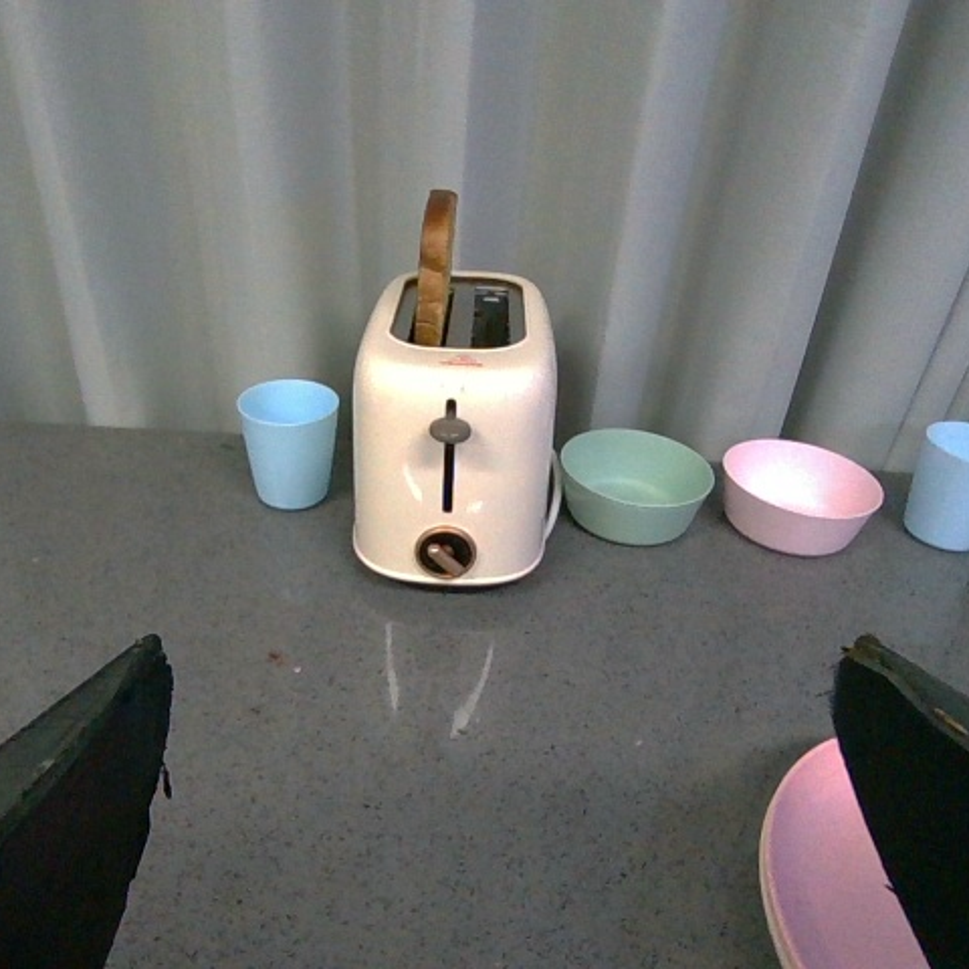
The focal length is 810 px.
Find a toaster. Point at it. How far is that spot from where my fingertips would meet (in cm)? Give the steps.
Where the fingertips would meet: pixel (497, 666), depth ≈ 10.2 cm
Toaster: pixel (457, 483), depth ≈ 49.7 cm
Forward = object depth - fingertip depth = 49.7 - 10.2 = 39.5 cm
Right of the fingertips ≈ 1.0 cm
Down from the fingertips ≈ -2.9 cm
Straight-line distance = √(forward² + right² + down²) = √(39.5² + 1.0² + (-2.9)²) = 39.6 cm
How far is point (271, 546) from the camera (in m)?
0.602
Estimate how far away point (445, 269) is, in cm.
51.8
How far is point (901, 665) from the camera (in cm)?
9.2
